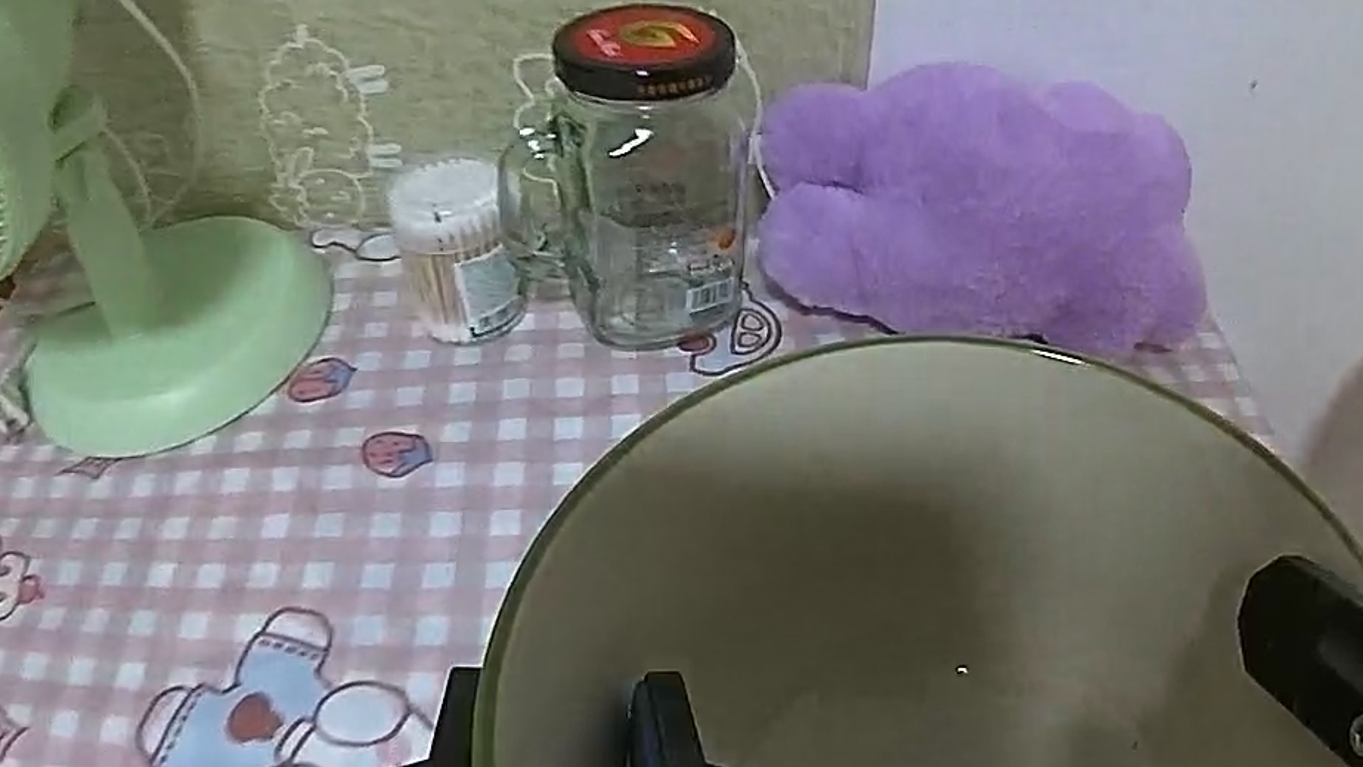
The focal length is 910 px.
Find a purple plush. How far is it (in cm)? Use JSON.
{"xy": [987, 204], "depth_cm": 34.8}
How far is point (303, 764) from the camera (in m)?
0.292
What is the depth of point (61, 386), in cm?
40.7
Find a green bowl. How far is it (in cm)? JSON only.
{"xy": [920, 699], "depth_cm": 14.4}
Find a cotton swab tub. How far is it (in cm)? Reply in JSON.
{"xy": [458, 256], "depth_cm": 38.6}
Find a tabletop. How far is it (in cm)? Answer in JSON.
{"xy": [197, 551], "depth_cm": 35.6}
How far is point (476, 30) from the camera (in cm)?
40.8
